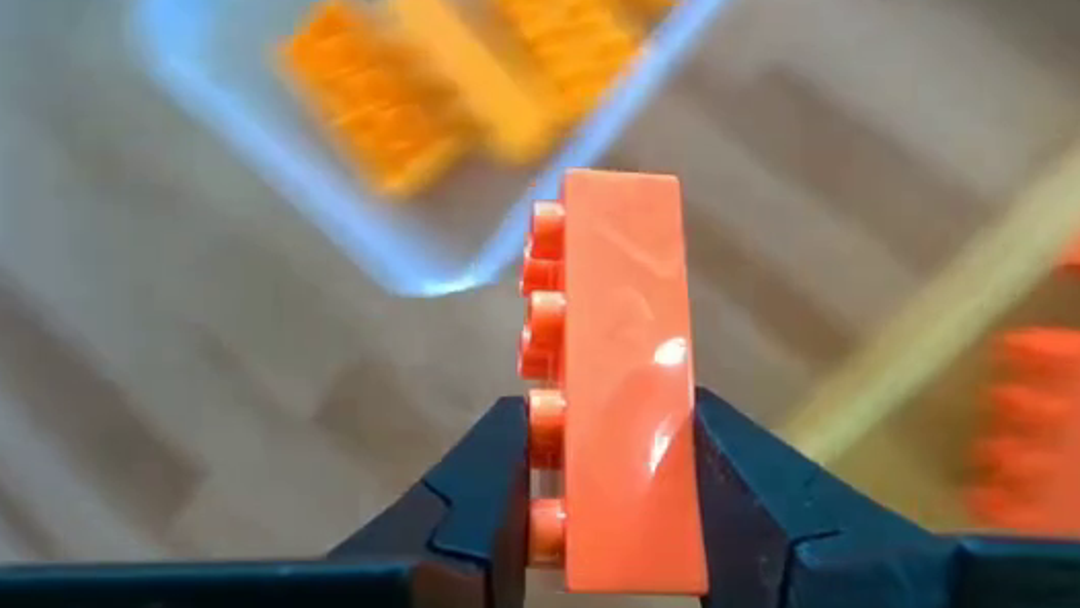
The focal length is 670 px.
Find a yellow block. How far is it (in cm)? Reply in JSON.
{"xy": [504, 93], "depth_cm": 20.2}
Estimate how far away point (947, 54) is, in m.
0.209
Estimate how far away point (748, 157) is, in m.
0.222
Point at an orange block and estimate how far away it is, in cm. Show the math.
Location: (608, 333)
Edges: (593, 172), (621, 592)
Size in pixels = √((621 - 593)² + (592 - 172)²) = 421 px
True size ≈ 6.2 cm
Depth = focal length × true size / size in pixels = 670 × 6.2 / 421 = 9.9 cm
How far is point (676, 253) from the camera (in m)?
0.102
